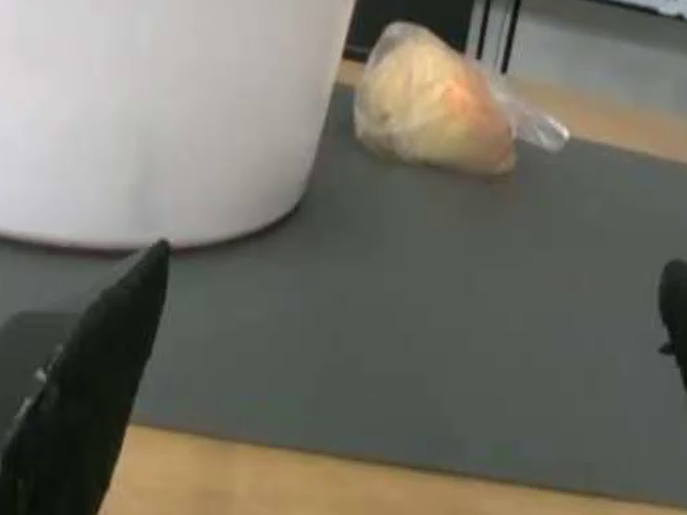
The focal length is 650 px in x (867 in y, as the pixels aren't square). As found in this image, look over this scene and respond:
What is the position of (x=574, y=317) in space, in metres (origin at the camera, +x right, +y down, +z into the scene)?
(0.097, 0.019, 0.264)

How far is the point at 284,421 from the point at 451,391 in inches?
2.28

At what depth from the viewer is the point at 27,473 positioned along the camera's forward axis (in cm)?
8.4

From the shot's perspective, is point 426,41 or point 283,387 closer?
point 283,387

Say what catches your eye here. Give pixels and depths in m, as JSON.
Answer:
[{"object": "dark grey mat", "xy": [470, 330], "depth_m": 0.240}, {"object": "white bowl", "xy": [61, 56], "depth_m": 0.191}]

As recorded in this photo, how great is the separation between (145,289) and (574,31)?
3386 millimetres

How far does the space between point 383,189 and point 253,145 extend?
4.58 inches

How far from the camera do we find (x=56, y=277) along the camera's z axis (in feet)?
0.693

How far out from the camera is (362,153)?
38.2 centimetres

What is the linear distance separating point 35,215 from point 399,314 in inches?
5.03

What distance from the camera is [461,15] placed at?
638 millimetres

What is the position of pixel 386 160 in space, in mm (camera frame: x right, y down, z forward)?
(26, -42, 377)

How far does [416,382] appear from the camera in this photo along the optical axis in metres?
0.207

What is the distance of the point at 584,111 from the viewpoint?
2.163 ft

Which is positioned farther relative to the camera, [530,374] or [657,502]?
[530,374]

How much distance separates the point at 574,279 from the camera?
29.7 cm

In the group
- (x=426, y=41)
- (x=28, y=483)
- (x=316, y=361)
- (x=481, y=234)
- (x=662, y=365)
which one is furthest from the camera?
(x=426, y=41)

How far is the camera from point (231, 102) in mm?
221
